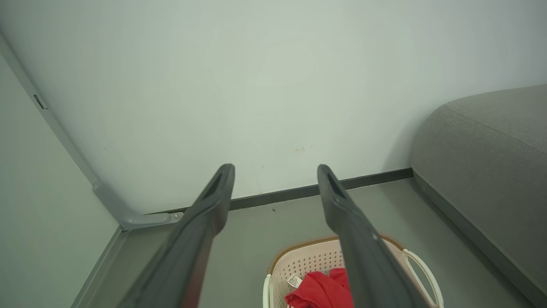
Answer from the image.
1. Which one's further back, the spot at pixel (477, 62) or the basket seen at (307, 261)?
The spot at pixel (477, 62), by depth.
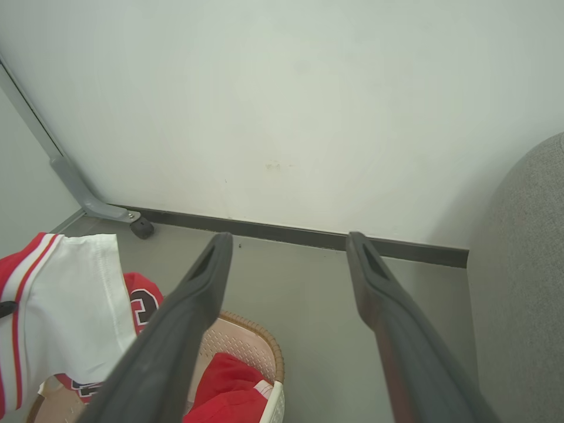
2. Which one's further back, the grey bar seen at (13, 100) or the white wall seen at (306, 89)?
The grey bar, by depth.
